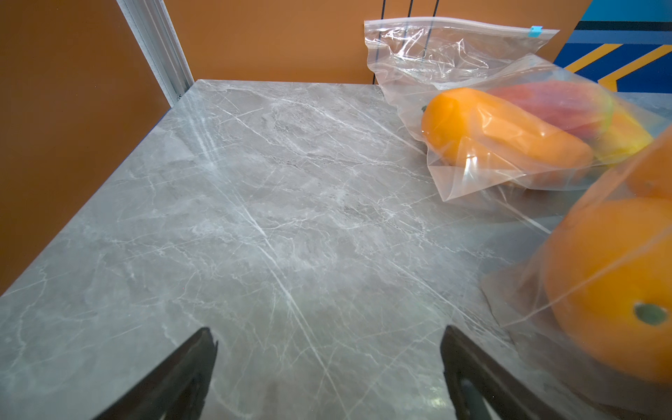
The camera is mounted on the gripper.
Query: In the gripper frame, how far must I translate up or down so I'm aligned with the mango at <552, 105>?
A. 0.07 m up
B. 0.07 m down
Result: A
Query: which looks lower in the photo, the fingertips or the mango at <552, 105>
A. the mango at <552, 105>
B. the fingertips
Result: B
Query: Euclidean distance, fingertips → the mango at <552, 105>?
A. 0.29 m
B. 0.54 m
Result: A
